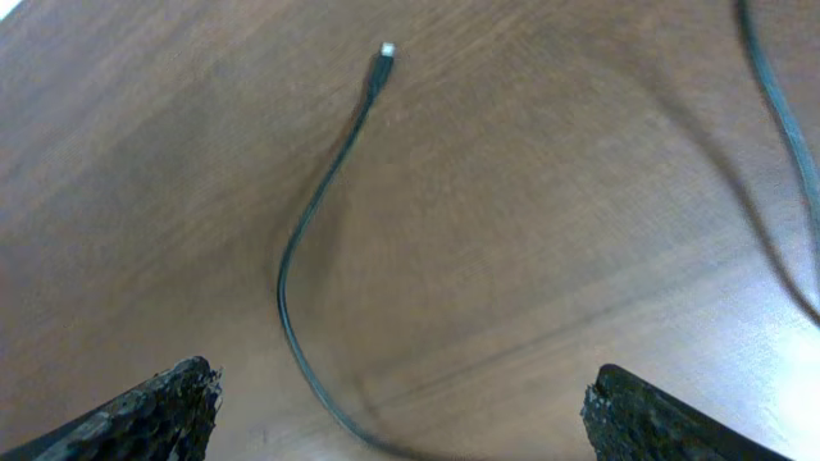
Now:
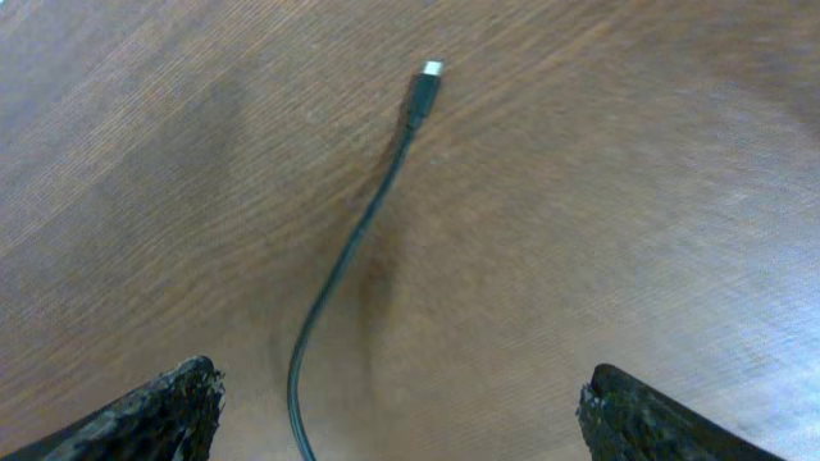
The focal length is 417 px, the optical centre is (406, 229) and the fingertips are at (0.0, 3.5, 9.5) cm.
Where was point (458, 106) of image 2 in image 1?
[407, 80]
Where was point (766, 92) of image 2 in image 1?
[623, 68]
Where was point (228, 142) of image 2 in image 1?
[229, 109]
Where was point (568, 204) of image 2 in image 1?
[488, 153]
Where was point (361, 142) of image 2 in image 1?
[334, 107]
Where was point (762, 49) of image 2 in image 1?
[620, 37]
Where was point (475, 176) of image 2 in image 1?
[419, 133]
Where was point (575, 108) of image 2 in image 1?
[494, 80]
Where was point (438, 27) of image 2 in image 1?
[390, 17]
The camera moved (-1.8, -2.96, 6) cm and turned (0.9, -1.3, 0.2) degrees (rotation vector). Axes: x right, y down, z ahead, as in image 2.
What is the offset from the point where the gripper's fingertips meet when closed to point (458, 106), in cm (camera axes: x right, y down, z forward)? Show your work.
Same point in image 1: (407, 80)
Lens distortion: small
Without the rotation = (407, 80) rotated by (-0.9, 1.3, -0.2) degrees = (416, 87)
Shift in x = 416 - 458 = -42 px
Pixels from centre = 416 - 406 = 10 px
Depth = (focal length * move right - pixels from centre * move ahead) / shift = (417 * (-1.8) - 10 * 6) / (-42) = (-750.6 - 60) / (-42) = -810.6 / (-42) = 19.3 cm
Right of the camera = (x - centre x) * depth / focal length = (458 - 406) * 19.3 / 417 = 2.4 cm
Down from the camera = (y - centre y) * depth / focal length = (106 - 229) * 19.3 / 417 = -5.7 cm
From the fingertips = (right, down, depth) - fingertips = (2.4, -5.7, 19.3) - (0.0, 3.5, 9.5) = (2.4, -9.2, 9.8) cm
If I closed now, would that point be between the fingertips? no
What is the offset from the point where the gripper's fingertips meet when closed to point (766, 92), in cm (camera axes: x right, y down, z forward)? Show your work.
Same point in image 1: (623, 68)
Lens distortion: small
Without the rotation = (623, 68) rotated by (-0.9, 1.3, -0.2) degrees = (633, 73)
Shift in x = 633 - 766 = -133 px
Pixels from centre = 633 - 406 = 227 px
Depth = (focal length * move right - pixels from centre * move ahead) / shift = (417 * (-1.8) - 227 * 6) / (-133) = (-750.6 - 1362) / (-133) = -2112.6 / (-133) = 15.9 cm
Right of the camera ~ 13.9 cm
Down from the camera ~ -5.3 cm
From the fingertips = (right, down, depth) - fingertips = (13.9, -5.3, 15.9) - (0.0, 3.5, 9.5) = (13.9, -8.8, 6.4) cm
If I closed now, would that point be between the fingertips? no
